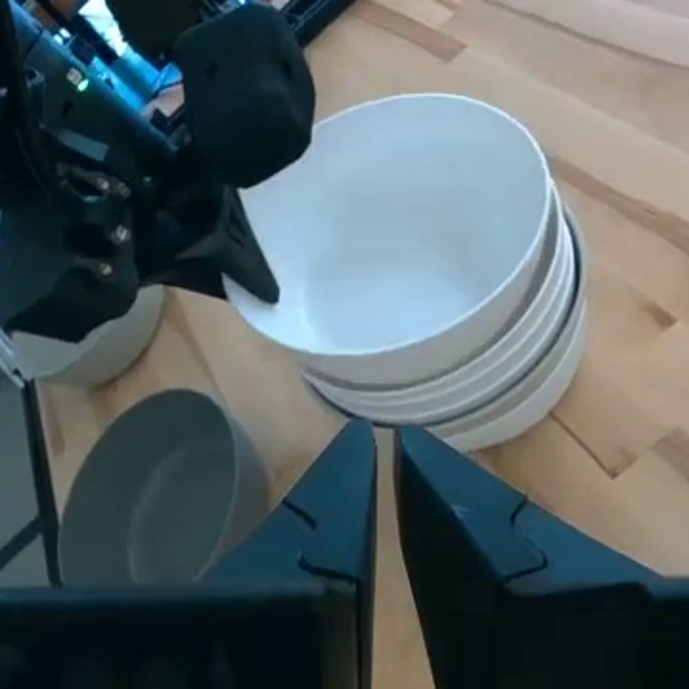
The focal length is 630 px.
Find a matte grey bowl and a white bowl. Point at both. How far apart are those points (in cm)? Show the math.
Matte grey bowl: at (169, 498), depth ≈ 47.7 cm
White bowl: at (399, 221), depth ≈ 34.2 cm
Offset in the image plane ≈ 24.7 cm
Depth offset = 47.7 - 34.2 = 13.5 cm
Distance = sqrt(offset in the image plane^2 + depth offset^2) = sqrt(24.7^2 + 13.5^2) = 28.1 cm
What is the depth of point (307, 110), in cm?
23.3
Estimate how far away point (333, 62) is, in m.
0.65
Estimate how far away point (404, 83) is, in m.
0.57
